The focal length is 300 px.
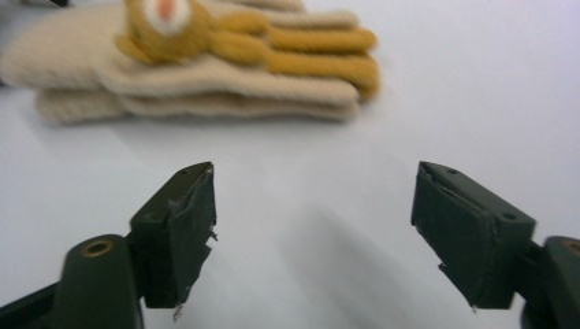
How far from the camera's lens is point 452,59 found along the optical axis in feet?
0.668

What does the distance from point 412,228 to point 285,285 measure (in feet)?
0.216

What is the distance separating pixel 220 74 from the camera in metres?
0.150

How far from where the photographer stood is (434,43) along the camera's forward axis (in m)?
0.214

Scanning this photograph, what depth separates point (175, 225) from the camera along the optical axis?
69mm

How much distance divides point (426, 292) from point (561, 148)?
4.63 inches

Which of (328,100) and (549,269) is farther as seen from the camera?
(328,100)

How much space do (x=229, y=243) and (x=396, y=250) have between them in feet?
0.256

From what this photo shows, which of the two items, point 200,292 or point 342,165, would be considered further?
point 342,165

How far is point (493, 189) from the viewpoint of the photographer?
0.495 feet

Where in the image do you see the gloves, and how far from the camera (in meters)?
[204,62], 0.150 meters

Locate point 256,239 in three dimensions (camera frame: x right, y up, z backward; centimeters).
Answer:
(-1.5, -3.5, -14.1)

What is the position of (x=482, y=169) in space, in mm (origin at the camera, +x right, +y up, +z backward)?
(103, -2, -157)

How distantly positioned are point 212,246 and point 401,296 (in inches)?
3.44

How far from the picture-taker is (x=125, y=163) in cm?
16.7

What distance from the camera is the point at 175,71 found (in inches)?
5.83

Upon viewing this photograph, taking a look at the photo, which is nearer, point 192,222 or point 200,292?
point 192,222

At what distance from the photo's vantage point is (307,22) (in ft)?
0.579
